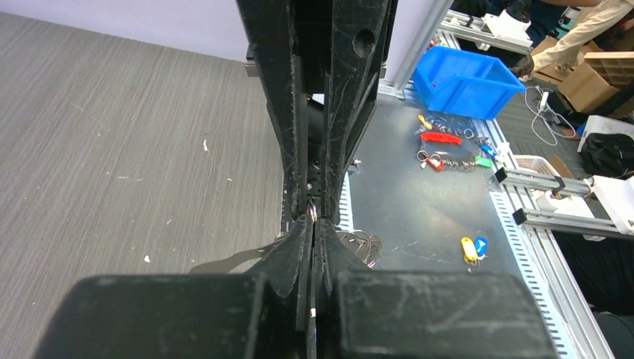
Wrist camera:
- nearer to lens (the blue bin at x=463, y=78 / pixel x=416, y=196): pixel x=416, y=196
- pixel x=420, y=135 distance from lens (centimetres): 79
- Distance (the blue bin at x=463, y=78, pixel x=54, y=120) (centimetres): 85
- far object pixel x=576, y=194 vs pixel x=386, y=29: pixel x=576, y=194
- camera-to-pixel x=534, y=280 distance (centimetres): 61
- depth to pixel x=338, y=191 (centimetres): 14
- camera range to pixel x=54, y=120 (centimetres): 56
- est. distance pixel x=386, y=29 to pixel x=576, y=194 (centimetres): 90
